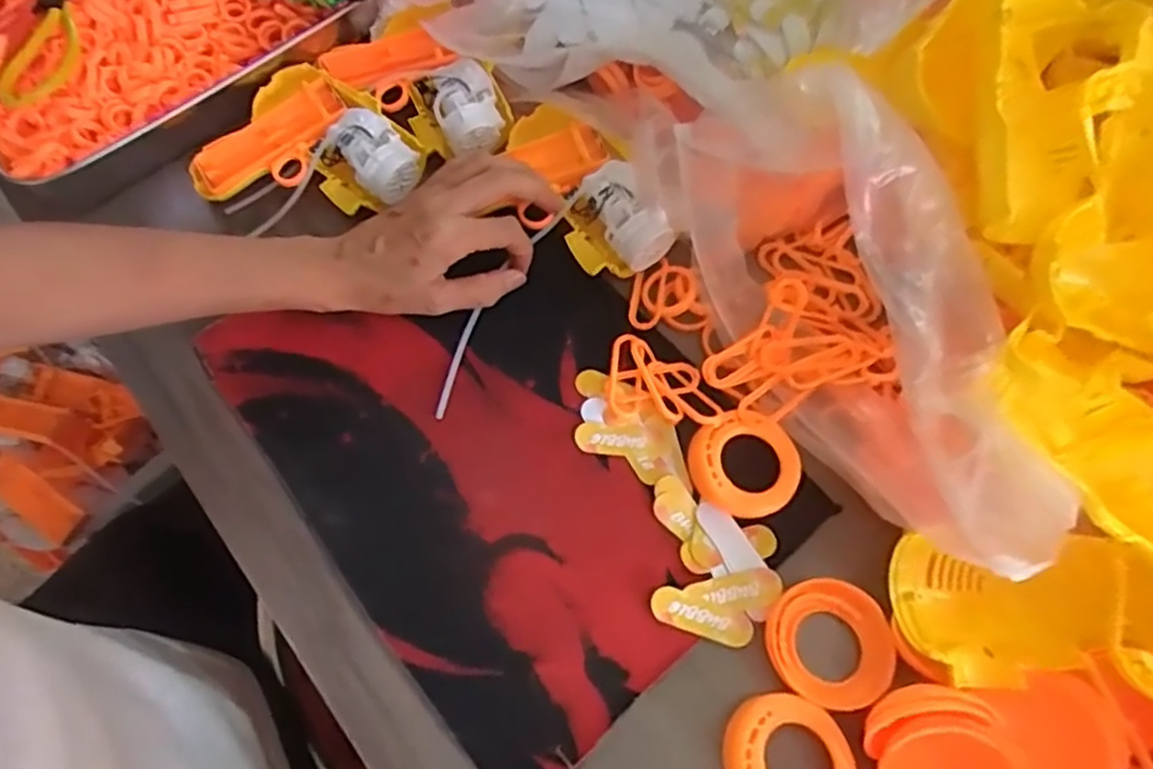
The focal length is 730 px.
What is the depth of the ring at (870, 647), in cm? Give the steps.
Endpoints: (831, 578), (831, 711)
Actual size ~ 6.4 cm
Apparent size = 711 - 578 = 133 px
Distance = focal length * actual size / apparent size = 730 * 6.4 / 133 = 35.1 cm
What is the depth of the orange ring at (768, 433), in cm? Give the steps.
Endpoints: (687, 464), (801, 464)
Actual size ~ 6.2 cm
Apparent size = 801 - 687 = 114 px
Distance = focal length * actual size / apparent size = 730 * 6.2 / 114 = 39.7 cm
